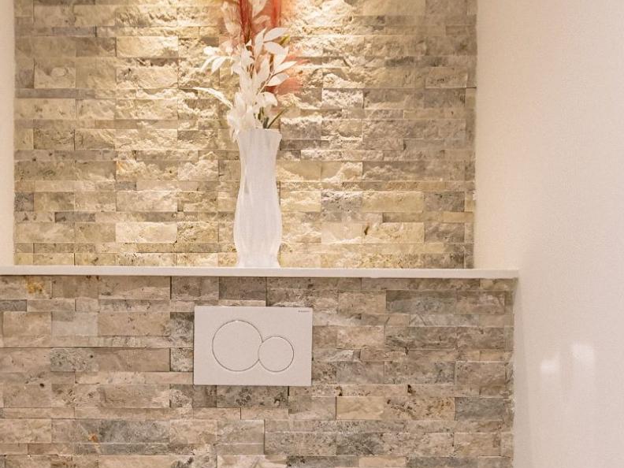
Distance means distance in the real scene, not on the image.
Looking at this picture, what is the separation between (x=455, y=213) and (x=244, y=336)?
27.3 inches

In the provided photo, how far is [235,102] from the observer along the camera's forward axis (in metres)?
1.89

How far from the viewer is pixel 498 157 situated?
6.30ft

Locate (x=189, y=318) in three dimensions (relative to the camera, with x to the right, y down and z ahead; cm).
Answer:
(-27, 18, 170)

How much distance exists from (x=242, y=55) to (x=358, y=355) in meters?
0.73

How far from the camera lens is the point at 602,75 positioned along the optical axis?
55.5 inches

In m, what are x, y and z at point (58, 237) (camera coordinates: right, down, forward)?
(-0.64, 0.01, 1.98)

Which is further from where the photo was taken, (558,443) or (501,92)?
(501,92)

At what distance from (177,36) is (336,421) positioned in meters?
1.04

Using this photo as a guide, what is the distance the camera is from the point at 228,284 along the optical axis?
172 cm

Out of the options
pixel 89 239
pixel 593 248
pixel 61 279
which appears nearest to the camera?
pixel 593 248

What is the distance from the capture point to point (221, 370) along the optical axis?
169 cm

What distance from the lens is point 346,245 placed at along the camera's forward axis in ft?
6.75

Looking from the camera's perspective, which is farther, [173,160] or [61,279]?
[173,160]

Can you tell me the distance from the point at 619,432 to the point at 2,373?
121 cm

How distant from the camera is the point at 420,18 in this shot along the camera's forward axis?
2099mm

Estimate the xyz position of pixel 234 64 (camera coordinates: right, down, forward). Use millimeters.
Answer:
(-182, -389, 1874)

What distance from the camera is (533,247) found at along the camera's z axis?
5.55ft

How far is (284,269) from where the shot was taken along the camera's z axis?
5.68ft

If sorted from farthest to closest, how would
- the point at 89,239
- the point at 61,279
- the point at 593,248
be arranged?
the point at 89,239 → the point at 61,279 → the point at 593,248

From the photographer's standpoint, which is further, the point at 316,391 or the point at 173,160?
the point at 173,160

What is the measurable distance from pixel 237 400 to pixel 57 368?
1.30 feet

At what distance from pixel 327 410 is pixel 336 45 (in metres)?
0.93
